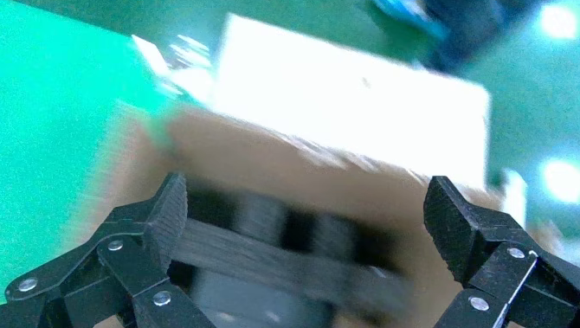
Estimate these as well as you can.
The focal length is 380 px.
Operator: Point 525,283 and point 315,265: which is further from the camera? Answer in JSON.
Robot: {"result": "point 315,265"}
Operator: Judging from the image, how far is point 153,18 from point 439,208 (meters)? Answer in JSON.
Robot: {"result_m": 1.362}
Operator: How far from the camera would you say point 439,208 is (meters)? Answer in JSON.
Robot: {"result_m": 0.138}
Operator: What's the camera's distance to point 106,80 (meters)? Answer in JSON.
Robot: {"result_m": 0.442}
